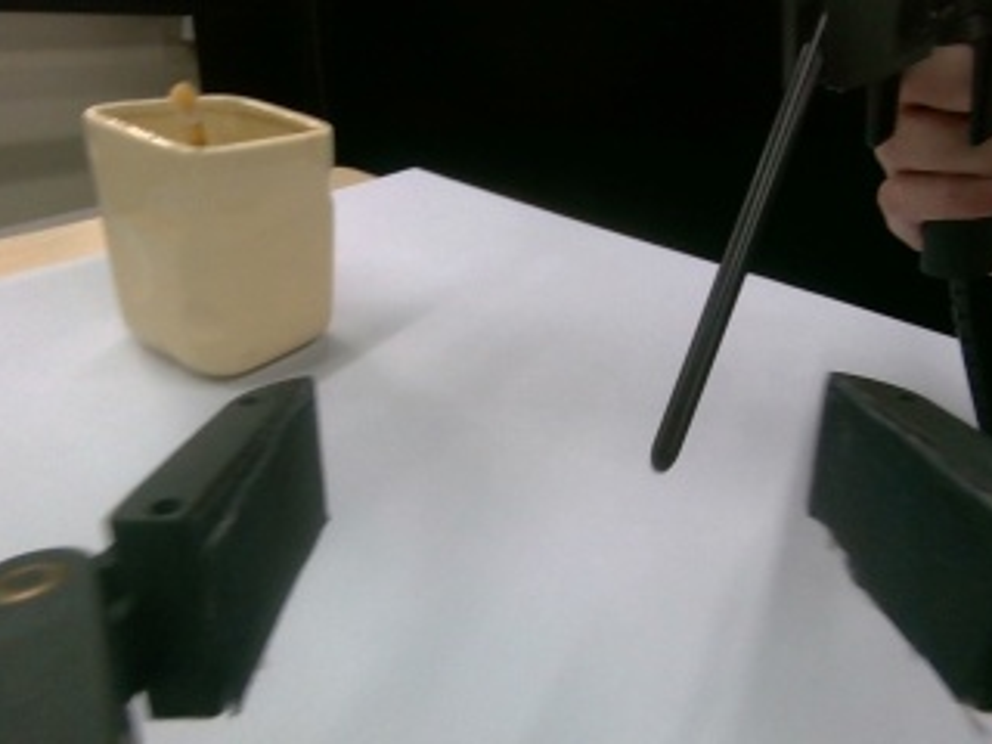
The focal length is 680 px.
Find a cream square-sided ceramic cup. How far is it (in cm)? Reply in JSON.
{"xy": [215, 209], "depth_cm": 26.9}
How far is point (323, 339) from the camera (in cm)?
36.3
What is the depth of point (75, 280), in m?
0.380
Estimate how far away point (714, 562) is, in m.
0.259
